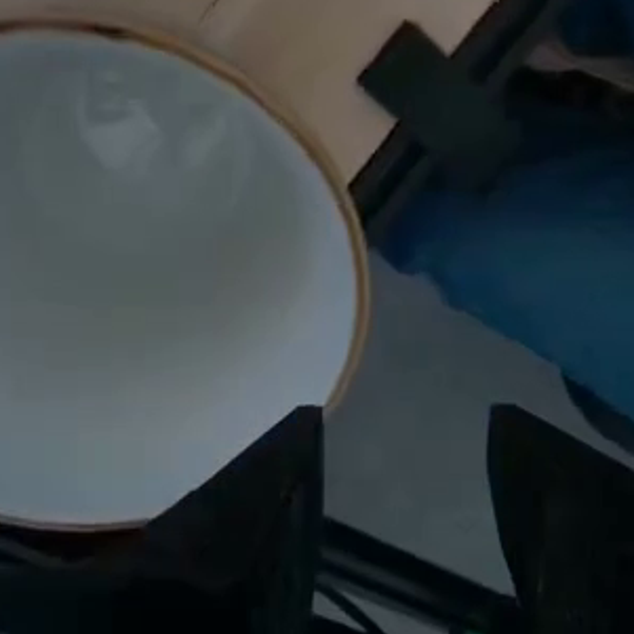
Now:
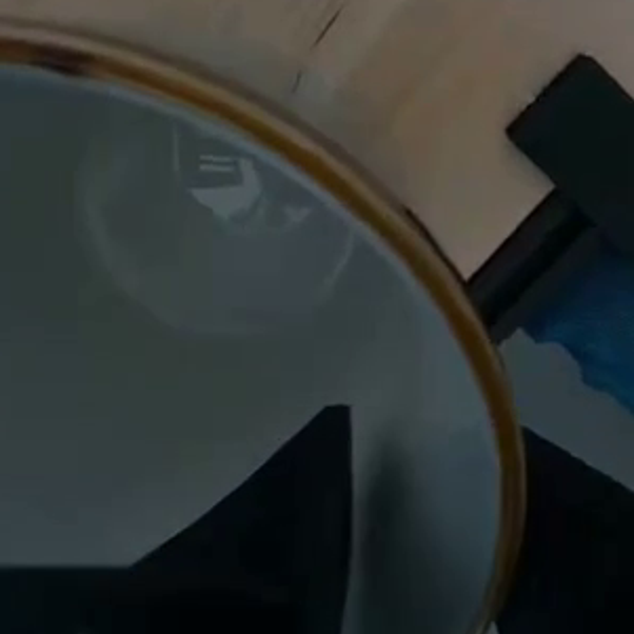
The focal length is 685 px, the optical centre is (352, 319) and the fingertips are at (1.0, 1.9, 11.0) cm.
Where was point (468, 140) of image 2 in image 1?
[332, 87]
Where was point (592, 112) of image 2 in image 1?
[419, 65]
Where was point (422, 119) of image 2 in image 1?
[293, 72]
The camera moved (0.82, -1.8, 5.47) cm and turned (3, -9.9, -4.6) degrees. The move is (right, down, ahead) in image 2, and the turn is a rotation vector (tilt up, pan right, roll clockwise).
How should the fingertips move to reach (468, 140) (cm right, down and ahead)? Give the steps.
Same point in image 1: (332, 87)
Lens distortion: small, but the shift is too small to rely on once the turn is undone
Depth ≈ 18.1 cm
Right of the camera = (x − centre x) × depth / focal length = (468 − 352) × 18.1 / 685 = 3.1 cm
Down from the camera = (y − centre y) × depth / focal length = (140 − 319) × 18.1 / 685 = -4.7 cm
From the fingertips = (right, down, depth) − fingertips = (3.1, -4.7, 18.1) − (1.0, 1.9, 11.0) = (2.1, -6.6, 7.1) cm
Between the fingers? no
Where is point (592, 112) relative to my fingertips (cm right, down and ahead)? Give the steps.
Same point in image 1: (419, 65)
Lens distortion: small
Corrected for the turn = (419, 65) rotated by (-3, 9.9, 4.6) degrees = (559, 108)
Disparity in x = 559 − 592 = -33 px
Pixels from centre = 559 − 352 = 207 px
Depth = (focal length × move right − pixels from centre × move ahead) / disparity = (685 × 0.82 − 207 × 5.47) / (-33) = (561.7 − 1132.29) / (-33) = -570.59 / (-33) = 17.3 cm
Right of the camera = (x − centre x) × depth / focal length = (592 − 352) × 17.3 / 685 = 6.1 cm
Down from the camera = (y − centre y) × depth / focal length = (112 − 319) × 17.3 / 685 = -5.2 cm
From the fingertips = (right, down, depth) − fingertips = (6.1, -5.2, 17.3) − (1.0, 1.9, 11.0) = (5.1, -7.1, 6.3) cm
Between the fingers? no
